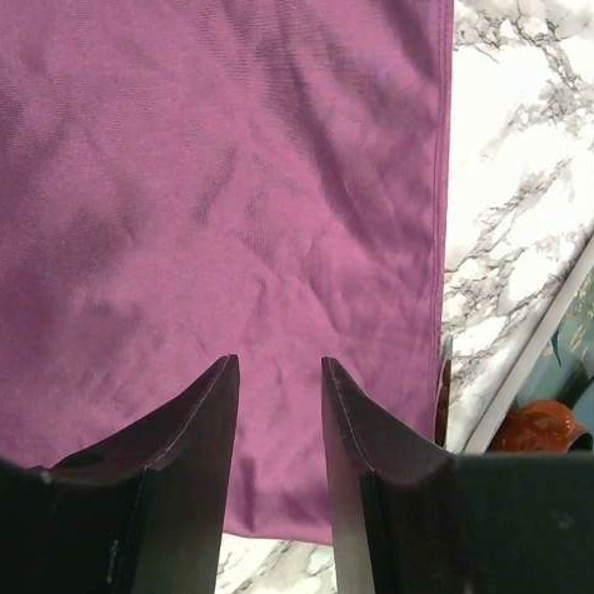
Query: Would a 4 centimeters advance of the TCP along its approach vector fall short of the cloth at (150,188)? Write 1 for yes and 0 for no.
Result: 1
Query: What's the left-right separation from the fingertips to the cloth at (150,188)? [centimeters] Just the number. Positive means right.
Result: -4.9
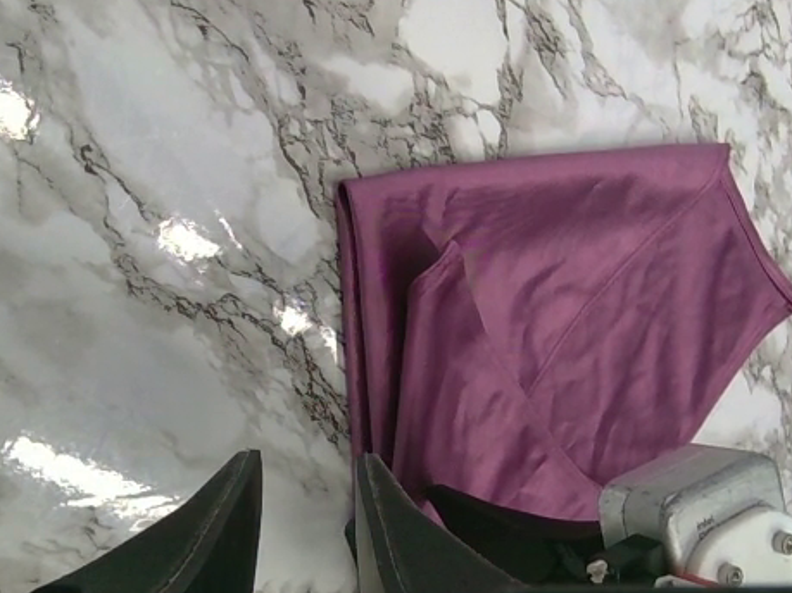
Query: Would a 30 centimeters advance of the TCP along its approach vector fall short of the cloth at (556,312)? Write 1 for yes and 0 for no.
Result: 0
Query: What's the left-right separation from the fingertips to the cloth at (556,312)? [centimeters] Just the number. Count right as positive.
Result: +11.9
